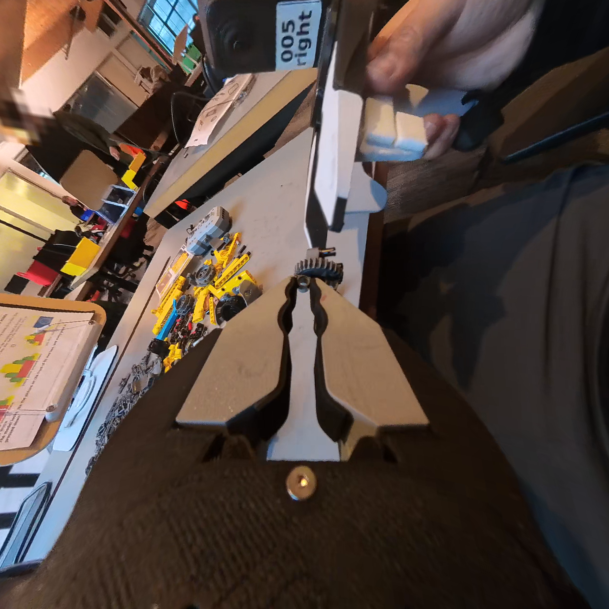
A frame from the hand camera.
### Which one is closer up, the dark grey gear at <319, 267> or the surface at <80, 158>?
the dark grey gear at <319, 267>

### Please compare the surface at <556, 348> and the grey table at <280, 197> and say which is nearer to the camera.
the surface at <556, 348>

### What's the depth of the surface at <94, 433> in this frame? Report lengths in millimetres. No need to be exact.
477 mm

### how far between the dark grey gear at <319, 267> and the grey table at <280, 197>
Report lengths in millimetres. No need to be exact.
316 mm

### I'd like the distance from the camera to the surface at <273, 121>. Report lengths in millimetres. No need to be exact.
485 mm

### How far does the surface at <86, 139> lie from the point of view of this shot? Report lengths in millimetres. No need to be exact.
1683 mm

### In this picture, how far from the camera is the surface at <558, 507>? Report lengths in millimetres. No need to be exact.
165 mm

